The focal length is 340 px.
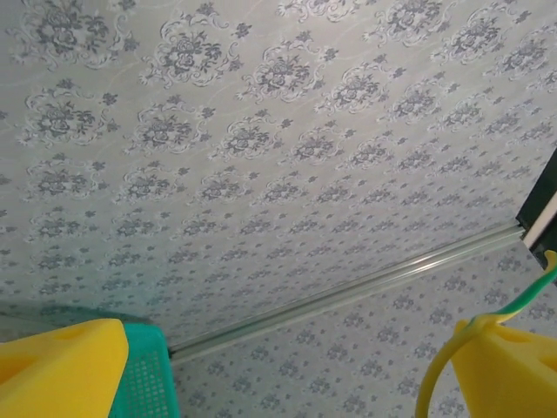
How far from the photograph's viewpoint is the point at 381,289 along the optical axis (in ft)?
2.834

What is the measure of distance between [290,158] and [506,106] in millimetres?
303

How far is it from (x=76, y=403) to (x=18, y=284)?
54.9 cm

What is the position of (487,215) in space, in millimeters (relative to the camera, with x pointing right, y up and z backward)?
(453, -13, -749)

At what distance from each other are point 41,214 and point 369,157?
0.412 meters

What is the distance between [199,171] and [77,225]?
0.172m

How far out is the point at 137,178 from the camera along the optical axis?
385mm

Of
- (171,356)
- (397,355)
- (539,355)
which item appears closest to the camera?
(539,355)

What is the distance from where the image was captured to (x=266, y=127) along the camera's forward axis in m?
0.373

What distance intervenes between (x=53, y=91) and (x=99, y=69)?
4.5 cm

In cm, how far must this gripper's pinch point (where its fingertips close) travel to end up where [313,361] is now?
82.8

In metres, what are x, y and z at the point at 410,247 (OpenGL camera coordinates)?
(0.295, -0.088, -0.789)

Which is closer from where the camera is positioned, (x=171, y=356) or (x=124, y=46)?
(x=124, y=46)

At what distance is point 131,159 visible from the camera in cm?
36.1

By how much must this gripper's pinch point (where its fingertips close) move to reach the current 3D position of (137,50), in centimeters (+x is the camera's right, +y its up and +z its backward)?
(-11.8, 16.2, -17.8)

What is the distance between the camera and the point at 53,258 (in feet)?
1.532

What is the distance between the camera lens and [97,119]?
31.1 centimetres

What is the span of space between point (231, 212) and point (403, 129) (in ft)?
0.839

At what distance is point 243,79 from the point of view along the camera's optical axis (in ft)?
1.042

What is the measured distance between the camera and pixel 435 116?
432mm

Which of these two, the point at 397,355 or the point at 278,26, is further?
the point at 397,355

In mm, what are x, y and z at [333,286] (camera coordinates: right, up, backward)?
(129, -194, -866)

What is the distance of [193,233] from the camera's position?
0.507m

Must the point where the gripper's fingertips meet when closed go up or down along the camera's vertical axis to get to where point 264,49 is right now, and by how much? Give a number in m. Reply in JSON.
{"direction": "up", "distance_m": 0.176}

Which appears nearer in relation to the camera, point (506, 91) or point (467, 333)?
point (467, 333)

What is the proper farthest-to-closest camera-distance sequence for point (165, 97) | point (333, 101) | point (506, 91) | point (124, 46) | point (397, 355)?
1. point (397, 355)
2. point (506, 91)
3. point (333, 101)
4. point (165, 97)
5. point (124, 46)

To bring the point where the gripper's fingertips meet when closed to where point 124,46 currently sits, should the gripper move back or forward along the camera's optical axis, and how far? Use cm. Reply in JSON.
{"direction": "forward", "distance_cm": 17.2}
